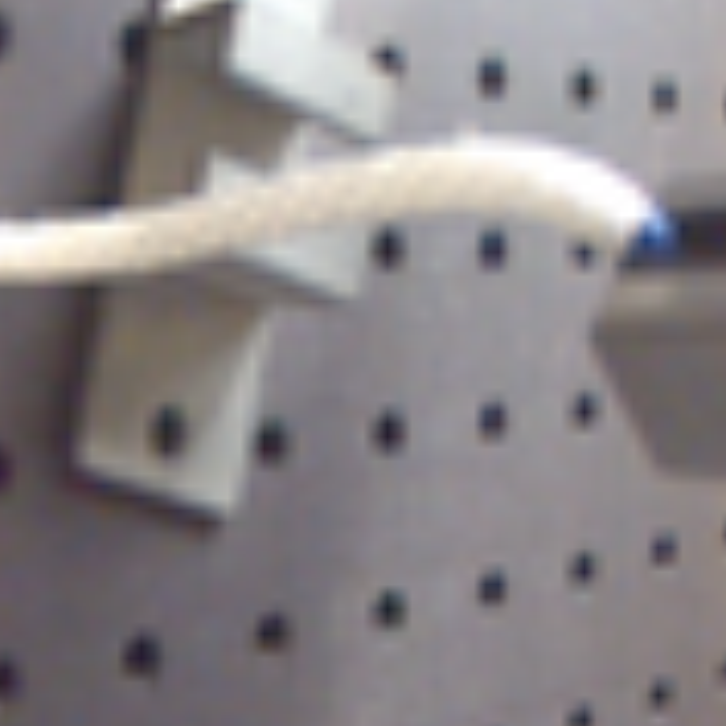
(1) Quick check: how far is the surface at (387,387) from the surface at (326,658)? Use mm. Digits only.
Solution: 38
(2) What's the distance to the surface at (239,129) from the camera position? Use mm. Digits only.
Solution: 206
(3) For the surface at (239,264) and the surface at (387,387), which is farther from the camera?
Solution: surface at (387,387)
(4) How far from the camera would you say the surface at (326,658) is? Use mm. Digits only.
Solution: 225
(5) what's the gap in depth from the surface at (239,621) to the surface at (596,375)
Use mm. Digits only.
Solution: 47
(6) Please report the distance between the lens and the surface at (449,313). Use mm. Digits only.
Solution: 239
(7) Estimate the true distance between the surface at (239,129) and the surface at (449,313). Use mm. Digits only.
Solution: 53
